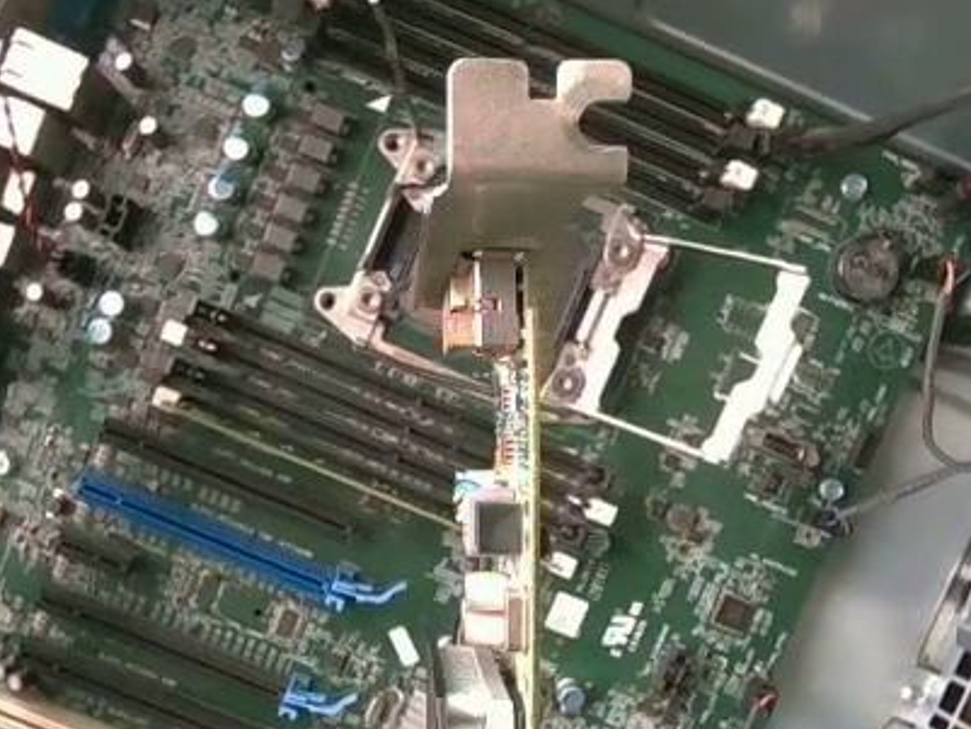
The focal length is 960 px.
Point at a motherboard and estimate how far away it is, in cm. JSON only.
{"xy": [199, 592], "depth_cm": 32.9}
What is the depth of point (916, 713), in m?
0.35
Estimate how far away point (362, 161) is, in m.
0.32
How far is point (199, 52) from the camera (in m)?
0.31
